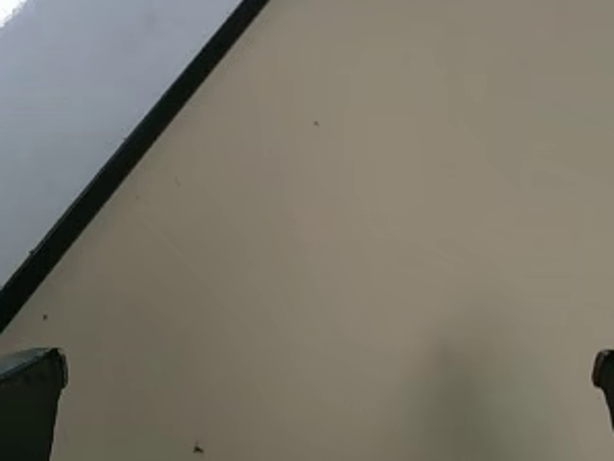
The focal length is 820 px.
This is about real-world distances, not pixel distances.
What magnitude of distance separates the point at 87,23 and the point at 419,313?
88 mm

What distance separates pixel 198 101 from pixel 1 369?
10.6cm

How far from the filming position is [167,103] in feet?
0.570

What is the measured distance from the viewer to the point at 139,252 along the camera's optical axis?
159mm

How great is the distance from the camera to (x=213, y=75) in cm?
18.7

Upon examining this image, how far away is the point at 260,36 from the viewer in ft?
0.640

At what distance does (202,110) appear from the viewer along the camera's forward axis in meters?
0.181

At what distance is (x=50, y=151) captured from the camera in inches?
6.10

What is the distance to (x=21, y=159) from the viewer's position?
0.495 feet

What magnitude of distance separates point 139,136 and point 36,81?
0.023 meters

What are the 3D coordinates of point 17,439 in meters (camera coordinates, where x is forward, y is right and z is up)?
(0.083, -0.031, -0.022)

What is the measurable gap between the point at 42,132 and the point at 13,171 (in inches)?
0.40

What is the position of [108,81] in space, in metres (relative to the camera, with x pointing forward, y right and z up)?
(0.166, -0.040, 0.030)

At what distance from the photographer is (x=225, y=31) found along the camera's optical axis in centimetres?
18.8

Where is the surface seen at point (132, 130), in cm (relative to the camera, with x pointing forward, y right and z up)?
(16.6, -3.5, 2.0)

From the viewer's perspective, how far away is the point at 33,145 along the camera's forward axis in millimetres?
153
